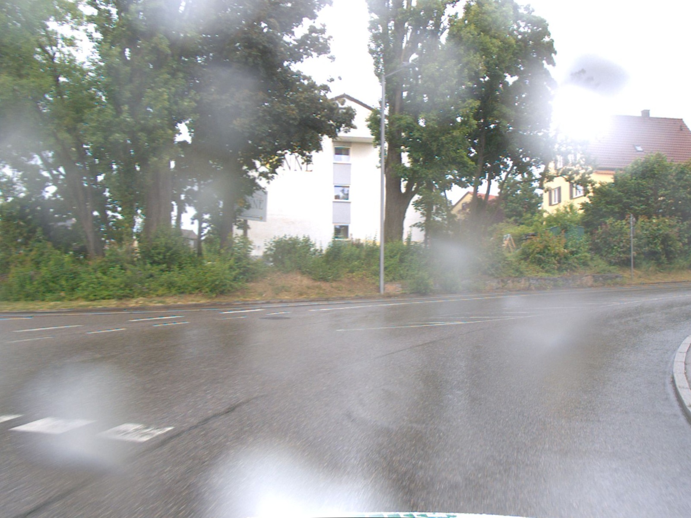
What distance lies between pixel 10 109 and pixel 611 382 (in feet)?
64.8

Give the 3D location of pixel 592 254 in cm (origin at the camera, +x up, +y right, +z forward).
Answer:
(20, 1313, 3671)

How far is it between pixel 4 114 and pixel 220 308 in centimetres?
937

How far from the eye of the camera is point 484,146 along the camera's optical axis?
123 feet

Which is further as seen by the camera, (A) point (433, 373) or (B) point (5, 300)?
(B) point (5, 300)

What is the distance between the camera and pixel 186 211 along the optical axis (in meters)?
32.0

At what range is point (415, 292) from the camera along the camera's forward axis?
27102 mm

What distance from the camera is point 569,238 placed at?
3475cm

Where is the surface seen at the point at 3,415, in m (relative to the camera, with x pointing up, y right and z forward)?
(-1.35, -3.10, 6.43)

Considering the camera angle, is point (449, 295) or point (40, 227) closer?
point (449, 295)

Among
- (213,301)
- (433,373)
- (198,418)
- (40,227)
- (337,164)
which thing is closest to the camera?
(198,418)

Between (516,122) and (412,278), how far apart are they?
13891 millimetres

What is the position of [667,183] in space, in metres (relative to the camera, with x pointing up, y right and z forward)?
(3.87, 17.25, 36.78)

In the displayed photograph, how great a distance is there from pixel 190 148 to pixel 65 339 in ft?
46.7

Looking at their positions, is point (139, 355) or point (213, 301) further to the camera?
point (213, 301)

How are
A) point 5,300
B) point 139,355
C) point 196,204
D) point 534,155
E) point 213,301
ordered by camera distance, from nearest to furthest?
point 139,355 < point 213,301 < point 5,300 < point 196,204 < point 534,155

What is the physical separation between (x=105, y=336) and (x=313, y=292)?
38.9 ft

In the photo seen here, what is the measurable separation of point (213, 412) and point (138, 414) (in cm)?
69

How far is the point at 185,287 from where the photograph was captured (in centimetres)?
2248

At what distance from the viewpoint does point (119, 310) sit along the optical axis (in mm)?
20679

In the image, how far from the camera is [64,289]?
927 inches

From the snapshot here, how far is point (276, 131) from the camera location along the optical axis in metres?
24.4

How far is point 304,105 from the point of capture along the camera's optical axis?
2456 centimetres
